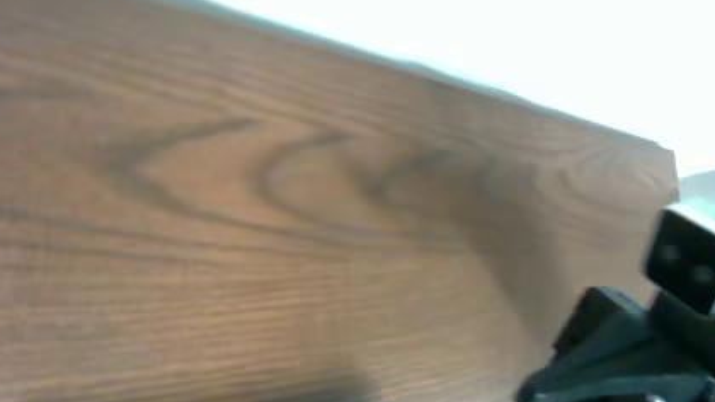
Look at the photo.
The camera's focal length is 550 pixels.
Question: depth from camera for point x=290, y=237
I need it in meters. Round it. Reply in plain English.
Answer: I'd estimate 0.38 meters.

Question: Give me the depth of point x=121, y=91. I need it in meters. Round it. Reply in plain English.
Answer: Estimated at 0.32 meters.

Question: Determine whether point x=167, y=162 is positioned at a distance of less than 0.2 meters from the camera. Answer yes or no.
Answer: no

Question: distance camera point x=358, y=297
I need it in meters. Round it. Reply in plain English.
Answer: 0.42 meters from the camera.

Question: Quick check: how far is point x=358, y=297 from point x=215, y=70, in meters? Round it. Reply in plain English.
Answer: Looks like 0.19 meters.

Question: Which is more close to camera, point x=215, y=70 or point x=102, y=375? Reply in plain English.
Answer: Point x=102, y=375 is in front.

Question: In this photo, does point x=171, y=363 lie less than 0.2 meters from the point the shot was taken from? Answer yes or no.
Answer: no

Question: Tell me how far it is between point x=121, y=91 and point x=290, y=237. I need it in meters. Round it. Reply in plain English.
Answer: It comes to 0.14 meters.

